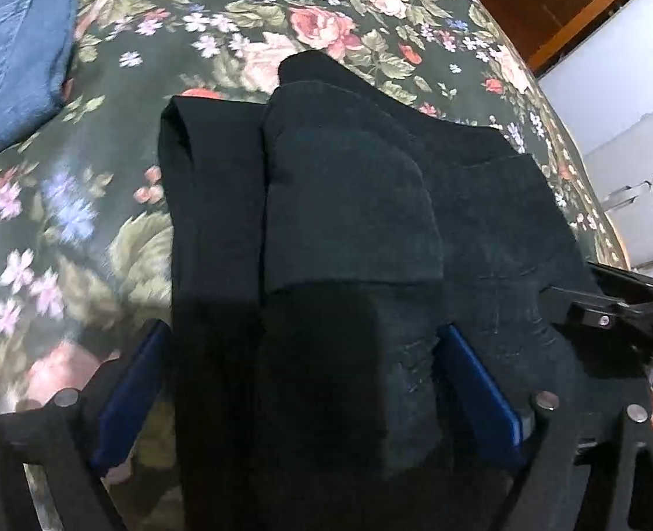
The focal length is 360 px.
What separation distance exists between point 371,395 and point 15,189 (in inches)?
5.58

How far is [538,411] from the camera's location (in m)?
0.07

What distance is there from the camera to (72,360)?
0.09 m

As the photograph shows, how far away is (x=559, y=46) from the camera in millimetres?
917

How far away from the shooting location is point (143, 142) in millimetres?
119

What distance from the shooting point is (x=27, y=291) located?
0.296 ft

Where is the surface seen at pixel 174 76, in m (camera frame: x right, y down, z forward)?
(-0.066, -0.082, 0.130)

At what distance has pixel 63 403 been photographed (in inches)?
2.43

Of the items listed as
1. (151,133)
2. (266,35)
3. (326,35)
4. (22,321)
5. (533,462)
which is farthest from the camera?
(326,35)

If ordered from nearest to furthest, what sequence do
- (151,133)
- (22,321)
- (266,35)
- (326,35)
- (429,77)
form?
(22,321), (151,133), (266,35), (326,35), (429,77)

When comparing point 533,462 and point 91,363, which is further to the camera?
point 91,363

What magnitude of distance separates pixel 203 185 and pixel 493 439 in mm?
119

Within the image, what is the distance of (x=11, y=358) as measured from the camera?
0.266ft

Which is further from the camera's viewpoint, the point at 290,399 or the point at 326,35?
the point at 326,35

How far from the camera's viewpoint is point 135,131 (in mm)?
118

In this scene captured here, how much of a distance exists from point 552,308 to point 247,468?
0.483 feet

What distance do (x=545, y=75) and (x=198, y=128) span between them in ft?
4.86

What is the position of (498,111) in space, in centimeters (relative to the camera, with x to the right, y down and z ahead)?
(15.1, -12.8, 26.2)

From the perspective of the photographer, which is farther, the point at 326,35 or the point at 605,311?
the point at 326,35

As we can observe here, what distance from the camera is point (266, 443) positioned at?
97 mm

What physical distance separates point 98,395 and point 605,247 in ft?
1.40

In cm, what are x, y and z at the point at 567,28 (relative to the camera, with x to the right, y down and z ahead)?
(89.2, -80.6, 84.7)

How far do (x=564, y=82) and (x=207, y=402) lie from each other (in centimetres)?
149.9
